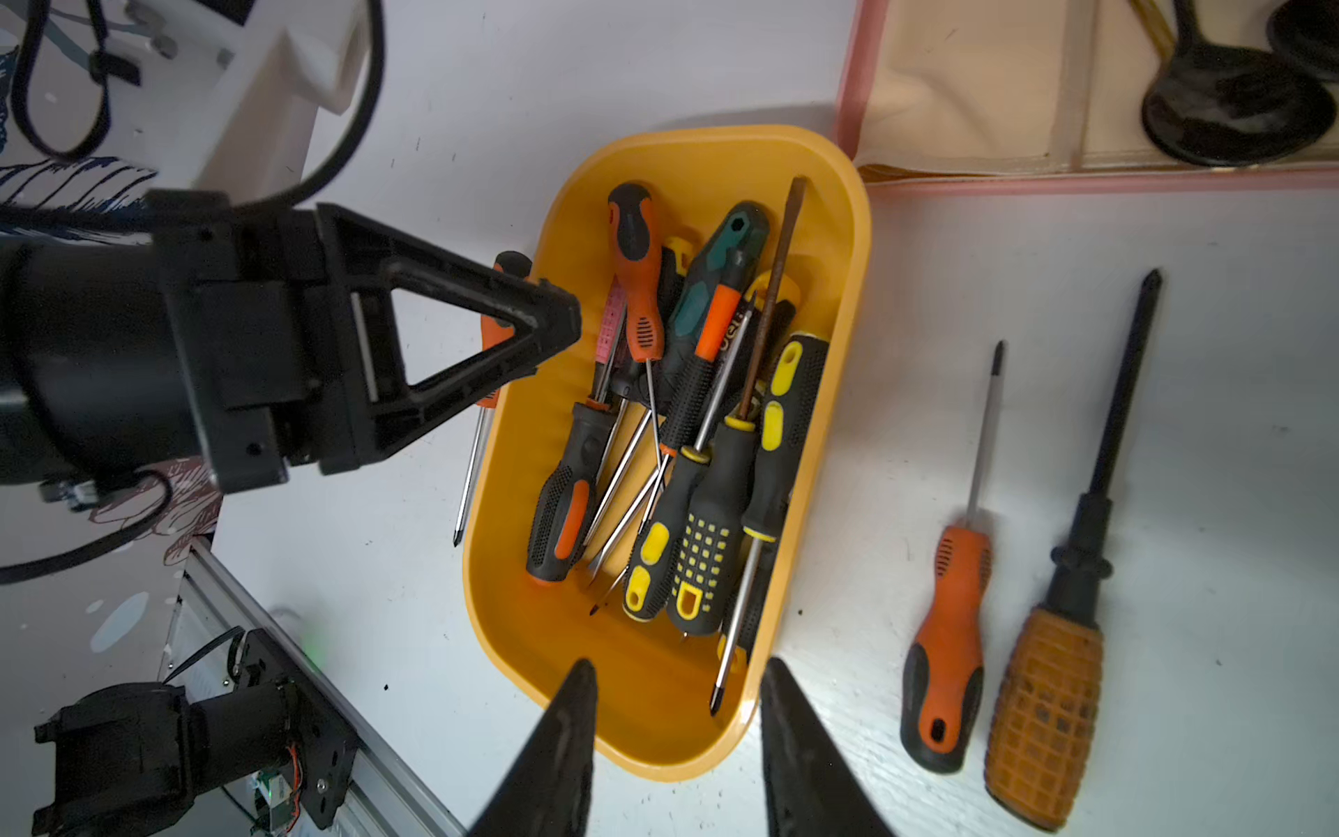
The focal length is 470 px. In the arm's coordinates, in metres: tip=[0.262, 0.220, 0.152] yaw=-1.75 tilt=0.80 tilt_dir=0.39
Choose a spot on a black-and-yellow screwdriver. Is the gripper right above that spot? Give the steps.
Black-and-yellow screwdriver: at (792, 390)
Going straight down, the gripper lands at: (779, 613)
Gap right in the image: about 0.001 m
Gap up in the image: about 0.077 m
Image right, in the arm's axes = (cos(yaw), sin(yaw)) = (cos(-1.75), sin(-1.75)) = (-0.178, -0.984)
Image up, in the arm's axes = (-sin(yaw), cos(yaw)) = (0.984, -0.178)
Move = gap right * image right + gap up * image up = 0.001 * (-0.178, -0.984) + 0.077 * (0.984, -0.178) = (0.076, -0.015) m
New position = tip + move = (0.262, 0.220) + (0.076, -0.015) = (0.338, 0.205) m
Distance to move = sqrt(0.076^2 + (-0.015)^2) = 0.077 m
Lined up (within 0.02 m)? 0.077 >= 0.02, so no
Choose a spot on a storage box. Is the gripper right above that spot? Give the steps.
Storage box: at (704, 169)
Going straight down, the gripper lands at: (779, 613)
Gap right in the image: about -0.035 m
Gap up in the image: about 0.180 m
Image right, in the arm's axes = (cos(yaw), sin(yaw)) = (cos(-1.75), sin(-1.75)) = (-0.178, -0.984)
Image up, in the arm's axes = (-sin(yaw), cos(yaw)) = (0.984, -0.178)
Move = gap right * image right + gap up * image up = -0.035 * (-0.178, -0.984) + 0.180 * (0.984, -0.178) = (0.183, 0.002) m
New position = tip + move = (0.262, 0.220) + (0.183, 0.002) = (0.445, 0.222) m
Distance to move = sqrt(0.183^2 + 0.002^2) = 0.183 m
Lined up (within 0.02 m)? 0.183 >= 0.02, so no
